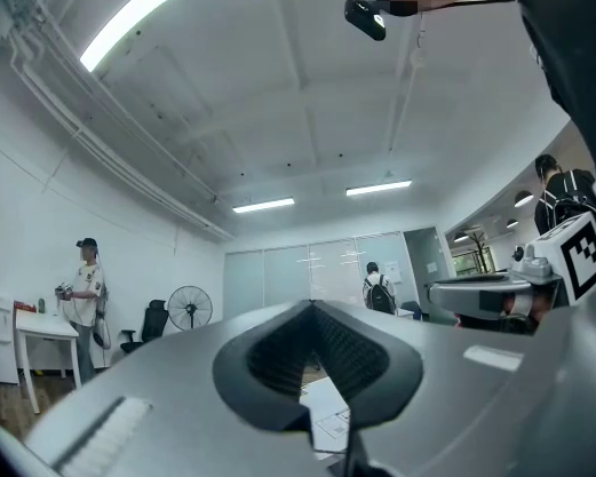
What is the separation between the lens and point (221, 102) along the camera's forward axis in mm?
2152

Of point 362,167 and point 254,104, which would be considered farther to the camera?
point 362,167

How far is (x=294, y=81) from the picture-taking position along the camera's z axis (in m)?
1.88

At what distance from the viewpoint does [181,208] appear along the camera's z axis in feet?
9.78

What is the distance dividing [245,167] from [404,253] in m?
4.27

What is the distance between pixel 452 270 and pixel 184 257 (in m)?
6.21

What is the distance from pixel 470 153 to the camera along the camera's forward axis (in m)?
2.25

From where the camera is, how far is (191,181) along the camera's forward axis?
3515 millimetres

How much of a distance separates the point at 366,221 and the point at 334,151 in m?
1.95

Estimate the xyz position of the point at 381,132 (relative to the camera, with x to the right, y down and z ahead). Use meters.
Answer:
(1.622, -2.089, 2.754)

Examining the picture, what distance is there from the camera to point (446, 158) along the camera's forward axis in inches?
118.71

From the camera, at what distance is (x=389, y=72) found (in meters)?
1.67

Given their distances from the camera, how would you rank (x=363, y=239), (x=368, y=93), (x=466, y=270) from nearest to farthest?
(x=368, y=93), (x=363, y=239), (x=466, y=270)

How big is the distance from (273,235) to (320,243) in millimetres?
1306

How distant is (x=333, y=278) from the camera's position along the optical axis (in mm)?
3974

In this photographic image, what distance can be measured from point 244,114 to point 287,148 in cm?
106.5

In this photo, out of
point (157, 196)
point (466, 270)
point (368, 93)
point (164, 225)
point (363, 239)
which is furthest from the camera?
point (466, 270)

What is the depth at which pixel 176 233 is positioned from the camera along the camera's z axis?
3.43m

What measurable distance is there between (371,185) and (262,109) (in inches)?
92.61

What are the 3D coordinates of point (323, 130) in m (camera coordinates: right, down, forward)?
(0.437, -1.995, 2.796)

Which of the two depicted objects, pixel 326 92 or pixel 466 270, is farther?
pixel 466 270

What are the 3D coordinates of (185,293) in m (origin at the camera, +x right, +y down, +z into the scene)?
(-2.126, 1.068, 2.982)

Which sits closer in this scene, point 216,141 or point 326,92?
point 326,92
